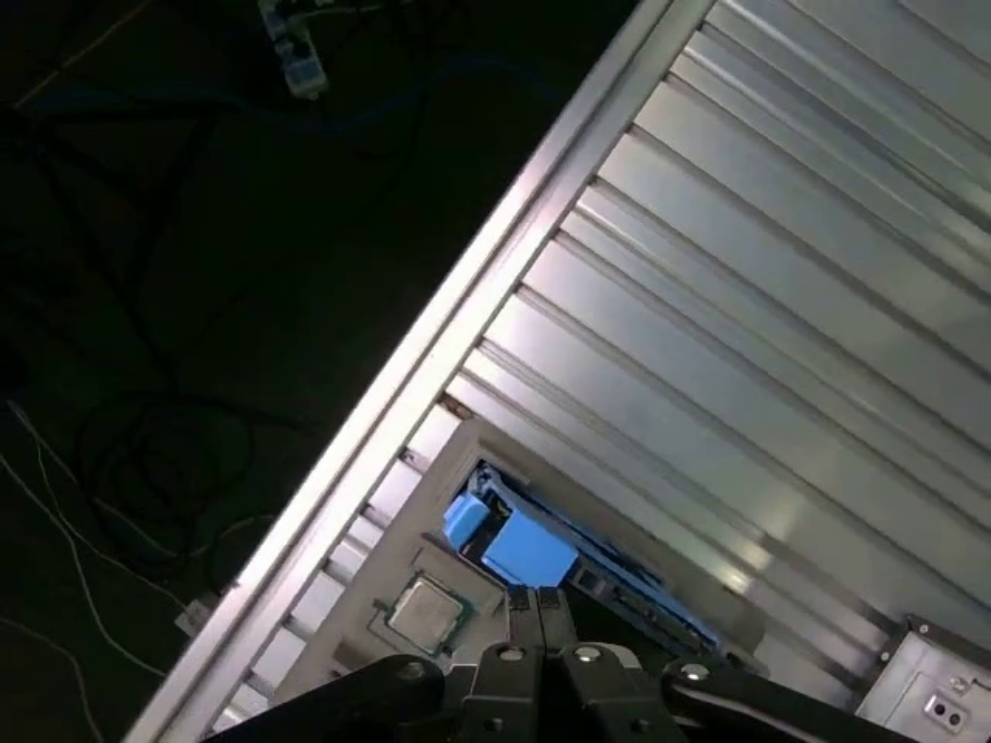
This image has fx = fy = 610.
> Jaw opening for the processor chip?
1.4 inches
> Please tell me the depth of the processor chip as seen from the camera.
13.4 inches
